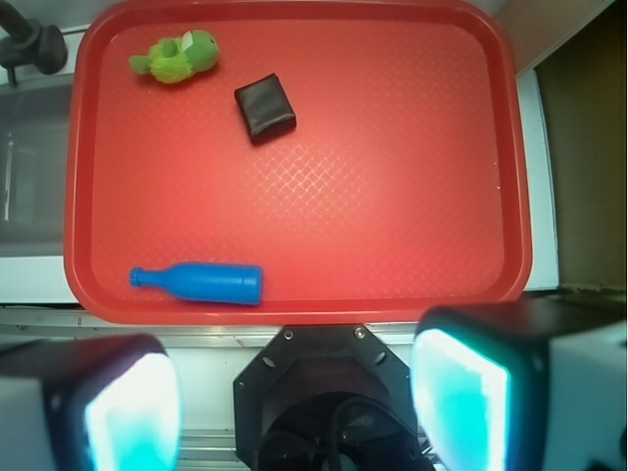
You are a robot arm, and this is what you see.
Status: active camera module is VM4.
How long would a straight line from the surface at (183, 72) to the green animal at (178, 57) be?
0.5 in

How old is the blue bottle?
Can't tell from a photo.

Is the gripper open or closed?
It's open.

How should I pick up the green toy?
Grip it gently around the middle of its body and lift it slowly.

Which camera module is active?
The active camera module is VM4.

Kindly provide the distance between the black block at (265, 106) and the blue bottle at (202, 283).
6.5 in

